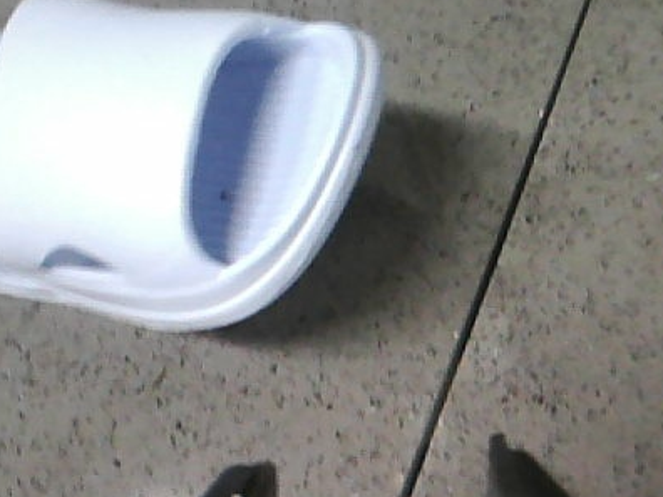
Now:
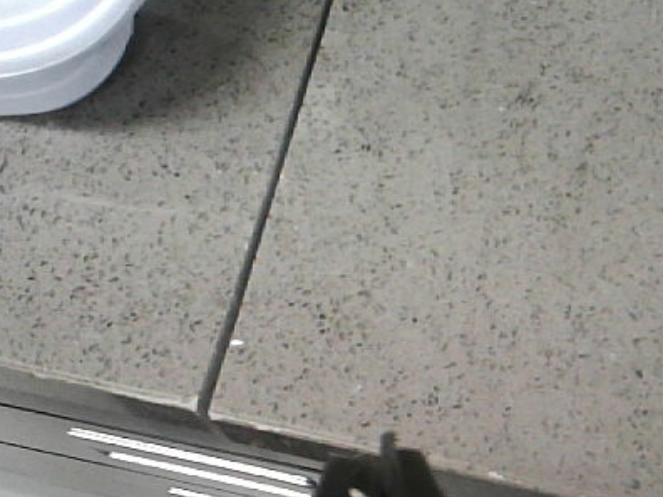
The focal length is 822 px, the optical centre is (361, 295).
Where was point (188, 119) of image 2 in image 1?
[346, 342]
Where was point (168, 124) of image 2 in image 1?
[325, 346]
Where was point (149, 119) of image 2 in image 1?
[307, 338]
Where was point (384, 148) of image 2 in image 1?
[558, 402]
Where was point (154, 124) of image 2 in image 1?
[312, 345]
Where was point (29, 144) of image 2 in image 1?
[188, 354]
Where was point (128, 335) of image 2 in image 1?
out of view
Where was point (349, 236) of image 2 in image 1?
out of view
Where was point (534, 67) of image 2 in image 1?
out of view
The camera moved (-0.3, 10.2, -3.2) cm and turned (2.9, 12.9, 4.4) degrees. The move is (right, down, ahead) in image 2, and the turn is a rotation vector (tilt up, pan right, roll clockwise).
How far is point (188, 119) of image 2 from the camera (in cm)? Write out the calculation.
Match in image 1: (346, 342)
Lens distortion: small
Corrected for the turn = (346, 342) rotated by (-2.9, -12.9, -4.4) degrees = (162, 394)
Parallax in y = 394 - 119 = 275 px
Pixels from centre = 394 - 295 = 99 px
Depth = (focal length × move down - pixels from centre × move ahead) / parallax = (822 × 10.2 - 99 × (-3.2)) / 275 = (8384.4 - (-316.8)) / 275 = 8701.2 / 275 = 31.6 cm
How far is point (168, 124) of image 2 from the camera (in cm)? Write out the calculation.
Match in image 1: (325, 346)
Lens distortion: small
Corrected for the turn = (325, 346) rotated by (-2.9, -12.9, -4.4) degrees = (140, 401)
Parallax in y = 401 - 124 = 277 px
Pixels from centre = 401 - 295 = 106 px
Depth = (focal length × move down - pixels from centre × move ahead) / parallax = (822 × 10.2 - 106 × (-3.2)) / 277 = (8384.4 - (-339.2)) / 277 = 8723.6 / 277 = 31.5 cm
